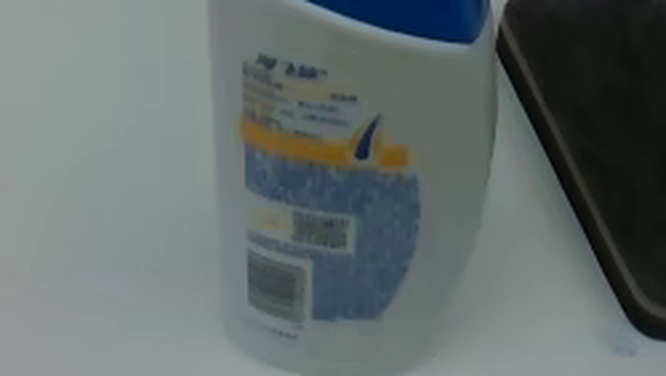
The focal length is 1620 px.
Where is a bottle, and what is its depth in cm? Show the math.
Position in the image: (342, 86)
Edges: (215, 88), (497, 73)
Size in the image = sqrt((497 - 215)^2 + (88 - 73)^2) = 282 px
Physical size: about 5.6 cm
Distance = focal length * physical size / size in the image = 1620 * 5.6 / 282 = 32.2 cm
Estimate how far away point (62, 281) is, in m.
0.42
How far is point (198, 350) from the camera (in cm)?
40.4
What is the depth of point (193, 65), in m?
0.46
